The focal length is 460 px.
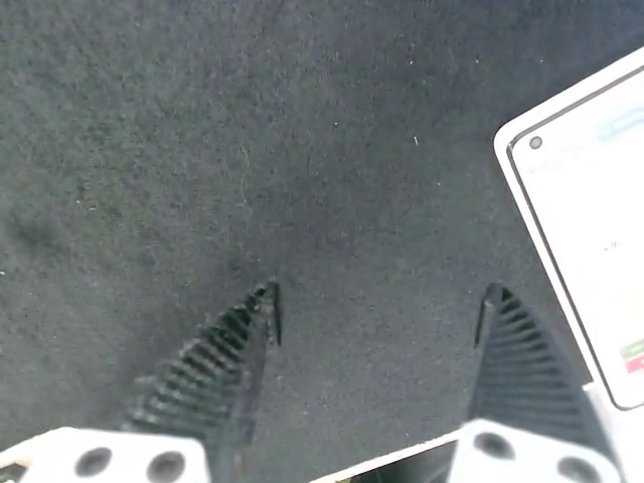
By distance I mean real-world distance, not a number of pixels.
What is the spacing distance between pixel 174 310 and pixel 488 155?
14.7 cm

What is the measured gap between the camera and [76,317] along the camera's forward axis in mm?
206

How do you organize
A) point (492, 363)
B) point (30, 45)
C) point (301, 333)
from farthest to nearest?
point (301, 333), point (30, 45), point (492, 363)

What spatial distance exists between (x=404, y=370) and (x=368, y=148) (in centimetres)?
10.8

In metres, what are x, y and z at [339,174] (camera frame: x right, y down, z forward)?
(0.010, -0.025, 0.180)

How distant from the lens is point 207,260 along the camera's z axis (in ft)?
0.64

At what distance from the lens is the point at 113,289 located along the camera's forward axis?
0.657 ft

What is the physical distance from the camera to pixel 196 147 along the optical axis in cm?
17.6

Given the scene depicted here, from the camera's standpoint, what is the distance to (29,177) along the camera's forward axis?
0.18 m

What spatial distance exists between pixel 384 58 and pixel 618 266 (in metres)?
0.13

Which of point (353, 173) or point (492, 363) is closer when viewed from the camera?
point (492, 363)

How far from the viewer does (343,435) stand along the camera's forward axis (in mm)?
234

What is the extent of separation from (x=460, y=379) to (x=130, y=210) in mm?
168

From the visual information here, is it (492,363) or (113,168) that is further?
(113,168)

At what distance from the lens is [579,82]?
16.7 cm

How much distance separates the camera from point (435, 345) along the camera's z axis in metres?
0.21

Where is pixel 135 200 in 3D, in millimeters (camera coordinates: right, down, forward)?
(-72, -15, 184)

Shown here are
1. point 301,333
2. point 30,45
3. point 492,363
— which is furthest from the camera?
point 301,333

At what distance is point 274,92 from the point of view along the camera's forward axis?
0.17 m

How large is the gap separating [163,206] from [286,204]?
50mm

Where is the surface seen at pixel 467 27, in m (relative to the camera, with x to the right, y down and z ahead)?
(0.053, -0.073, 0.160)

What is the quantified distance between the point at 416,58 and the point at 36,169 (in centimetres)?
15.0
